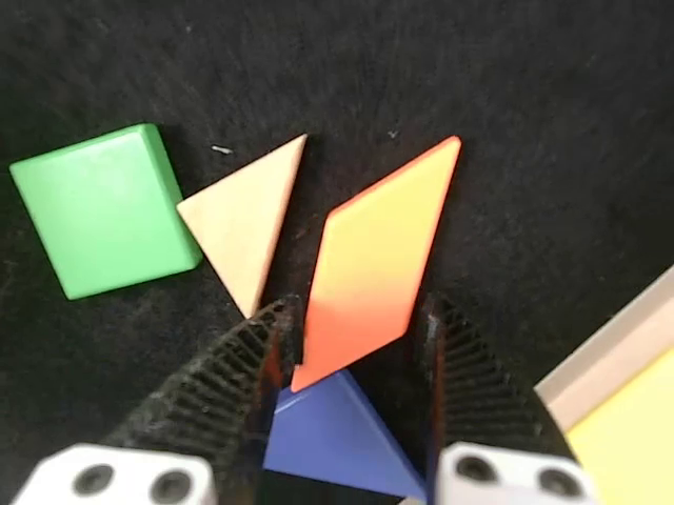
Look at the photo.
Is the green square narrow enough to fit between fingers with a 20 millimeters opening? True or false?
false
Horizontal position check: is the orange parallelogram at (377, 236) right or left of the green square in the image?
right
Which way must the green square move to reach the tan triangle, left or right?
right
